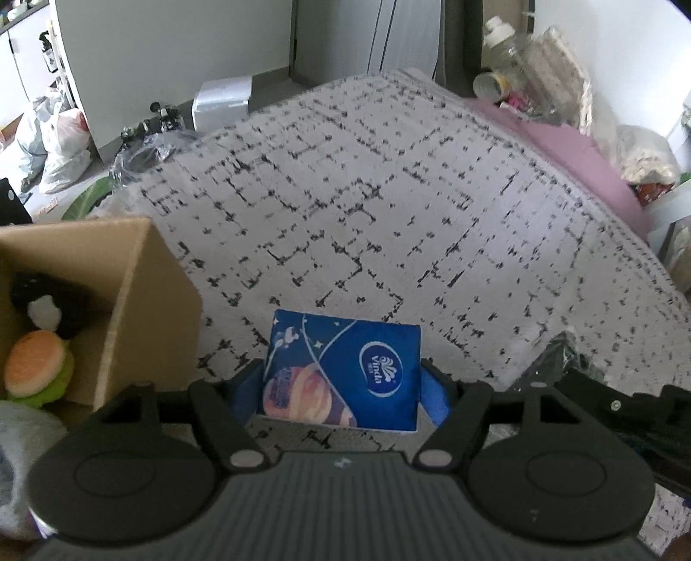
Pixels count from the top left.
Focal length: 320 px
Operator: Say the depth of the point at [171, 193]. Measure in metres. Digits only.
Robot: 0.240
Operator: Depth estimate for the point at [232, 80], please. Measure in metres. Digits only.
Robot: 0.956
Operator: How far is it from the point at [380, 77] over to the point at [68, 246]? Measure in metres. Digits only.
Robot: 0.416
